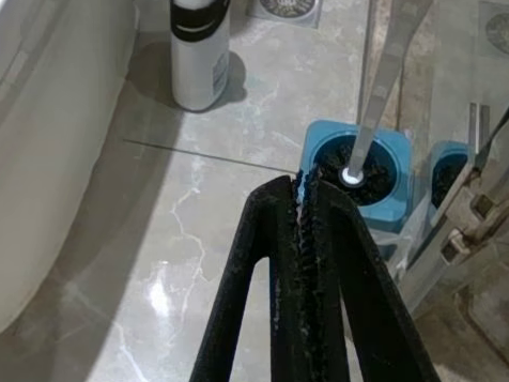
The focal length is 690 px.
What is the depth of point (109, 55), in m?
0.824
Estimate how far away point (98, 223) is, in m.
0.782
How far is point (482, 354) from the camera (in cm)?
69.5
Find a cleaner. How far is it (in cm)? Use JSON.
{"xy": [198, 9], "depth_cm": 69.9}
